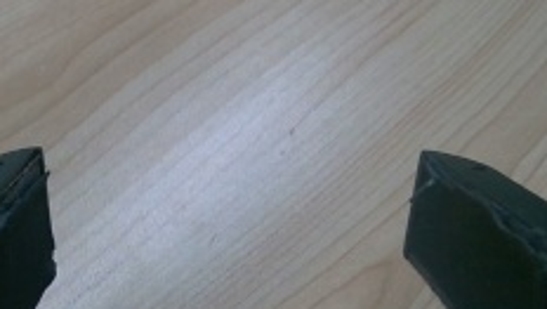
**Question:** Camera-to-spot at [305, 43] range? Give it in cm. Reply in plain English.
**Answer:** 20.7 centimeters, roughly.

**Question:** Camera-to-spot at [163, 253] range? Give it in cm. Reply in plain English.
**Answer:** 15.5 centimeters or so.

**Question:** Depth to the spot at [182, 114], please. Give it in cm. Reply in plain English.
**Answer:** I'd estimate 18.0 centimeters.

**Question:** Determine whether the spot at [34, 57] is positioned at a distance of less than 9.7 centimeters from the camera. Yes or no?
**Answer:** no

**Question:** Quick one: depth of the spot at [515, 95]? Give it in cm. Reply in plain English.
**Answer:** 21.6 centimeters from the camera.

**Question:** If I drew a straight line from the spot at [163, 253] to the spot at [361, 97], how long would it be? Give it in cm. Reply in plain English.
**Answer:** They're about 9.5 centimeters apart.

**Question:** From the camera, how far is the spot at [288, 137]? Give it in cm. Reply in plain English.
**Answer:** Roughly 18.5 centimeters.

